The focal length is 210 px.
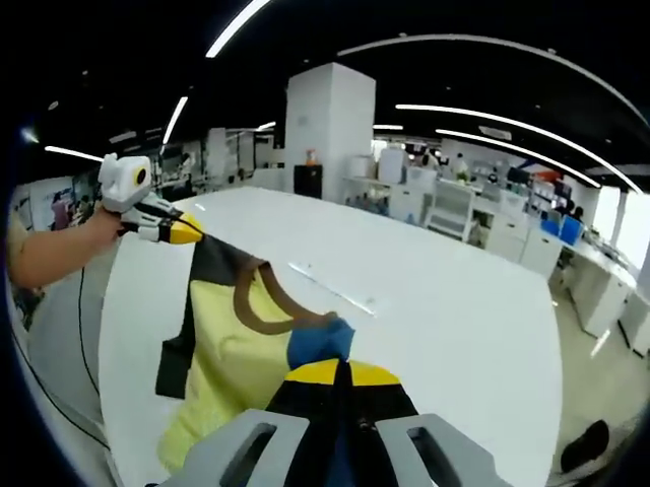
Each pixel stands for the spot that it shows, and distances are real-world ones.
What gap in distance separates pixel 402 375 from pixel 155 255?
838 mm

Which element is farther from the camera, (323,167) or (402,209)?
(323,167)

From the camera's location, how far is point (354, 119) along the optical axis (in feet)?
9.137

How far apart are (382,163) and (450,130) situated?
13.664 feet

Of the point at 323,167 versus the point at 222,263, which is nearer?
the point at 222,263

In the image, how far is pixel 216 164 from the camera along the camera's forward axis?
479.5 centimetres

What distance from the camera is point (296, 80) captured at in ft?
8.624

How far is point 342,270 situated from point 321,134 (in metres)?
2.810

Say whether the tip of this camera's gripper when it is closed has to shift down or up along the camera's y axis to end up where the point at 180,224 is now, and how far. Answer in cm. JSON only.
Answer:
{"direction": "up", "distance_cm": 10.2}

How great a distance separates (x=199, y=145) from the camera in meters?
4.328

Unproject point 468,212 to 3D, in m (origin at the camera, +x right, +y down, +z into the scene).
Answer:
(1.280, -0.449, 1.747)

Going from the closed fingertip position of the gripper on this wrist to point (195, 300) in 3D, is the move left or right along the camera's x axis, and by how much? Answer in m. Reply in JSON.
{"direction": "left", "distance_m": 0.171}

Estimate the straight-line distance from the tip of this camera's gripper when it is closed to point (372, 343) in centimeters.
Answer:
24.3

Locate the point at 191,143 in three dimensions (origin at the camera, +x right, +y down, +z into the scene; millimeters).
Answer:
(-3799, -3075, 4164)

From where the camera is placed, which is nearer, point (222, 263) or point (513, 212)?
point (222, 263)

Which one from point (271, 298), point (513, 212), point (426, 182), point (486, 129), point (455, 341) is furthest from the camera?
point (486, 129)

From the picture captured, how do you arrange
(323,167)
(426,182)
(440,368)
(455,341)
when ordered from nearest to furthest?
1. (440,368)
2. (455,341)
3. (426,182)
4. (323,167)

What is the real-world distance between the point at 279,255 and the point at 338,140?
2.718 metres

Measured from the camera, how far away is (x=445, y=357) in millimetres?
309

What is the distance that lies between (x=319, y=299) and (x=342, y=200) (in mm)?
2875

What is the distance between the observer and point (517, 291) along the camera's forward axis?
469 millimetres

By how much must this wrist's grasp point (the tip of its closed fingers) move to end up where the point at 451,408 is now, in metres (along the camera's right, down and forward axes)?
(0.156, 0.159, 0.094)

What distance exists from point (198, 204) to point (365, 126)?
111.80 inches

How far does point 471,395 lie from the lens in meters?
0.233

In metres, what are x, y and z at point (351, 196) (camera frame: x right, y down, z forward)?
(0.251, -0.931, 3.082)

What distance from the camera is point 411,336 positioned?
1.176 feet

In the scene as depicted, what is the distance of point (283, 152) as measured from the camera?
3.440 metres
